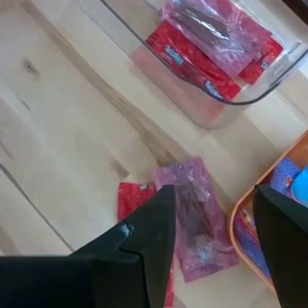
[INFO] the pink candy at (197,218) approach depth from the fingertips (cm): 13.7
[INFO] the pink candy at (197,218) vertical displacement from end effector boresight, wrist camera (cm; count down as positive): 10.0
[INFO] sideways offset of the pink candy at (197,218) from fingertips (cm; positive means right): -0.9
